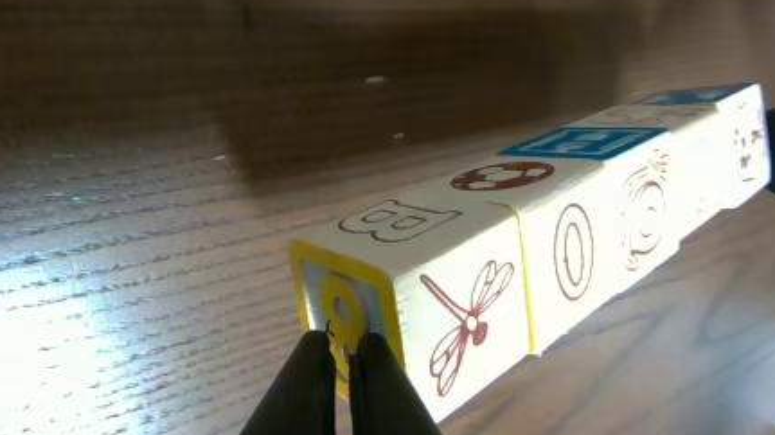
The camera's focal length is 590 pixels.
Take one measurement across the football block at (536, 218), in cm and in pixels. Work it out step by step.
Actual size ≈ 4.3 cm
Edge pixels: (504, 149), (582, 317)
Size in pixels = √((582 − 504)² + (317 − 149)²) = 185 px
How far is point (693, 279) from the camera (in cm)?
30.0
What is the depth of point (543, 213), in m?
0.110
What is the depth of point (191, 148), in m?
0.126
